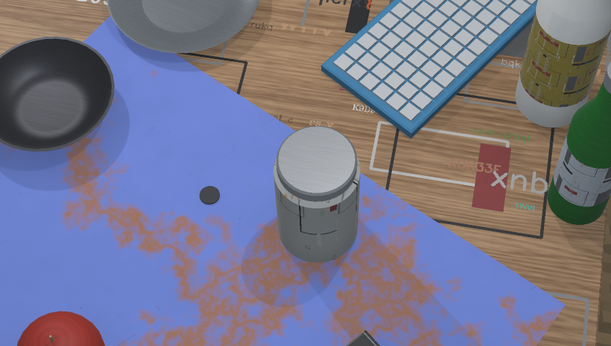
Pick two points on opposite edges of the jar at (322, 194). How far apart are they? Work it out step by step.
Physical size ~ 7.8 cm
Endpoints: (275, 194), (359, 194)
Apparent size = 359 - 275 = 84 px
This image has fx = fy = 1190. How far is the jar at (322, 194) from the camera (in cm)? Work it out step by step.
Depth = focal length * physical size / apparent size = 1190 * 7.8 / 84 = 110.5 cm
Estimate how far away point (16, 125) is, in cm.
128.1
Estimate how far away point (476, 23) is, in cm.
132.3
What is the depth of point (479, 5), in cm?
133.6
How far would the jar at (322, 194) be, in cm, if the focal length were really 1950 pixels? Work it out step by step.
Depth = focal length * physical size / apparent size = 1950 * 7.8 / 84 = 181.1 cm
